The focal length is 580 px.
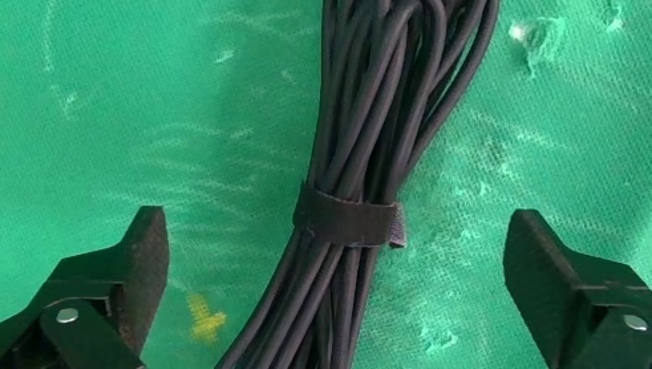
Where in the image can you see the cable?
(364, 177)

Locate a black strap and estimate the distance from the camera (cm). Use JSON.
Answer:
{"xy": [351, 219], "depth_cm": 15.1}

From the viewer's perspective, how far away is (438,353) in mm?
186

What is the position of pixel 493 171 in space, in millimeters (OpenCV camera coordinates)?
(51, -4, 178)

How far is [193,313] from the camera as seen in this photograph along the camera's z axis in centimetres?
18.2

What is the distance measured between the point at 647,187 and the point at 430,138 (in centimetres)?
7.4

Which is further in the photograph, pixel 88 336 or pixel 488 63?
pixel 488 63

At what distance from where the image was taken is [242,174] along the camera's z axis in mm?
174

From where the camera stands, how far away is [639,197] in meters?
0.181

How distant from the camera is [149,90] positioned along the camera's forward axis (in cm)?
17.0

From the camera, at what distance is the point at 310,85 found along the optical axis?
0.559 feet

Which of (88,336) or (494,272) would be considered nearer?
(88,336)

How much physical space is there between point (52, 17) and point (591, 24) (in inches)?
6.19

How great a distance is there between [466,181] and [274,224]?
6.0 cm

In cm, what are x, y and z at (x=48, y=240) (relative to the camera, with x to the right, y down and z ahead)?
(-8.7, 1.8, 17.7)

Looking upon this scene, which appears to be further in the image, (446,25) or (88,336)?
(446,25)

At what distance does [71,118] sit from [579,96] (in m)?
0.152

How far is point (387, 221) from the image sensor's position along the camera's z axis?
0.155 m

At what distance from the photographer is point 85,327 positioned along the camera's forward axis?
0.102 metres
